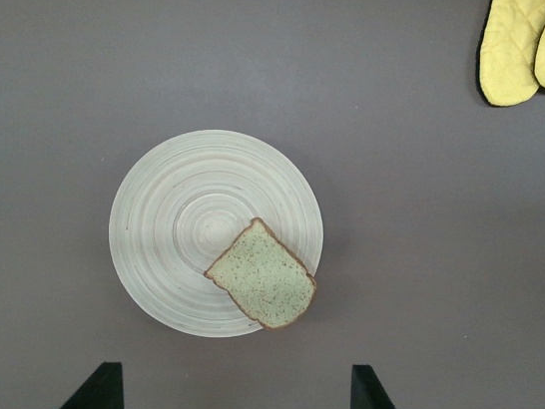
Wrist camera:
Prompt: Suppose you drive the end effector forward by 0.6 metres. Would you still come up short of the bread seen at (264, 276)?
(A) No (B) Yes
Response: A

Prompt: Suppose you drive the end effector forward by 0.6 metres. Would you still come up short of the plate seen at (197, 189)?
(A) No (B) Yes
Response: A

Prompt: In this picture, the plate seen at (197, 189) is left of the gripper or right?
(A) left (B) right
Response: A

Prompt: How much left-right adjustment before the fingers are lined up with the bread seen at (264, 276)?
Response: Right by 0.010 metres

Prompt: Using the camera on my hand, how far up or down is the plate seen at (197, 189) from where I point?
(A) up by 0.080 metres (B) down by 0.080 metres
Response: A

